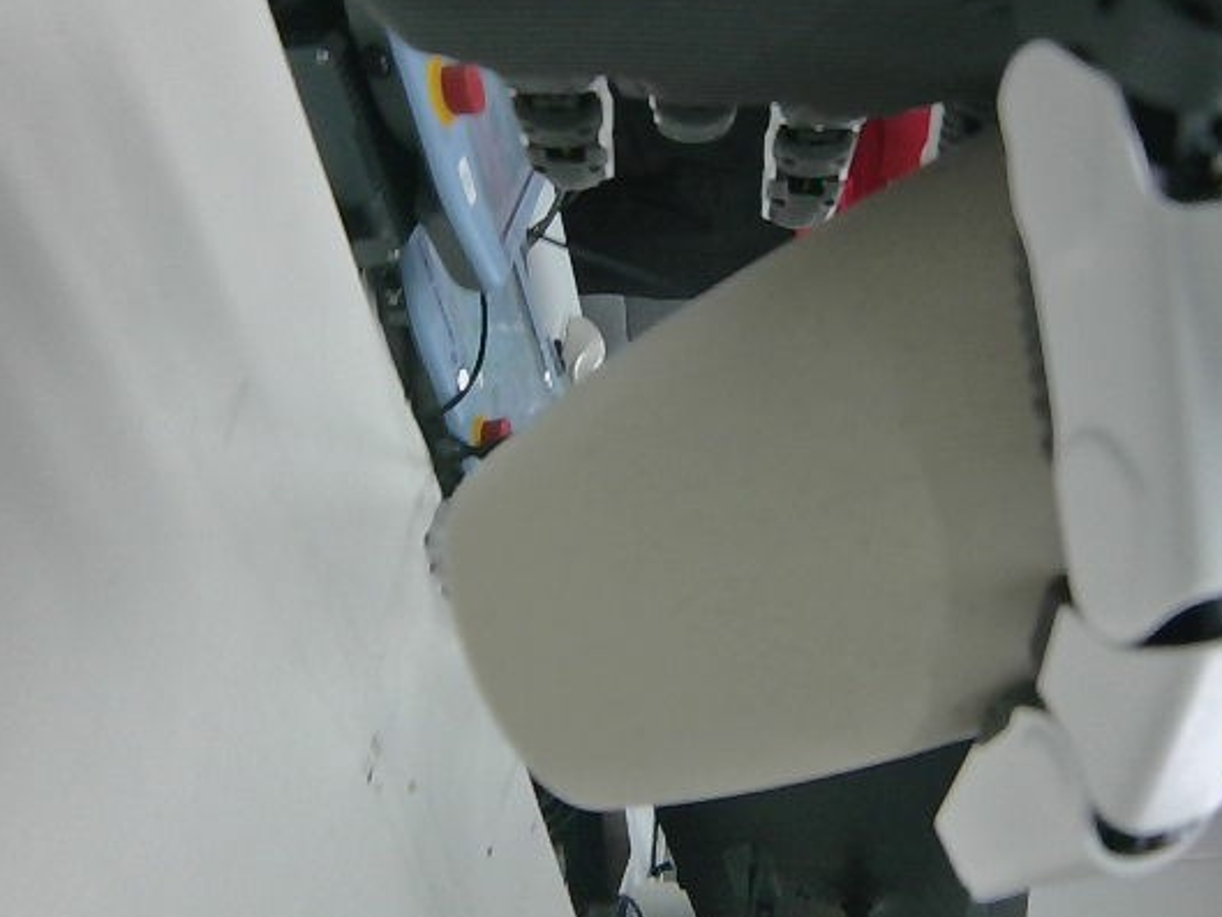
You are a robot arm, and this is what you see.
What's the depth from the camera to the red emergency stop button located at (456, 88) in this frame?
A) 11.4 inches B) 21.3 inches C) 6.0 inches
B
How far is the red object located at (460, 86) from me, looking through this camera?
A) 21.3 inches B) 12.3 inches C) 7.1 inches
A
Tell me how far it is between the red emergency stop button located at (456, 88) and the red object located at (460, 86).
0.1 inches
